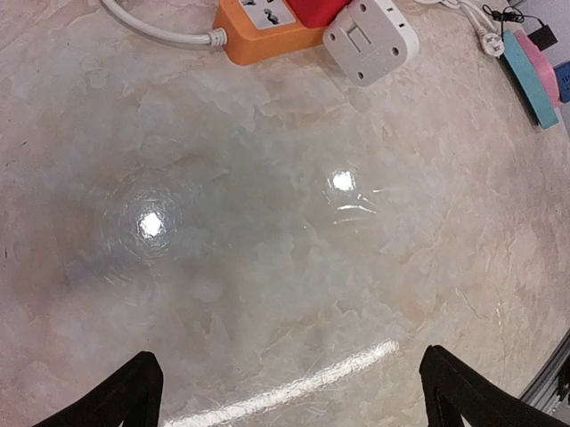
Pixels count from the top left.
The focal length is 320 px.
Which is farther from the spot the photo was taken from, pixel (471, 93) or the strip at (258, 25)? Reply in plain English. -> Comparing pixel (471, 93) with the strip at (258, 25), the object at greater depth is pixel (471, 93).
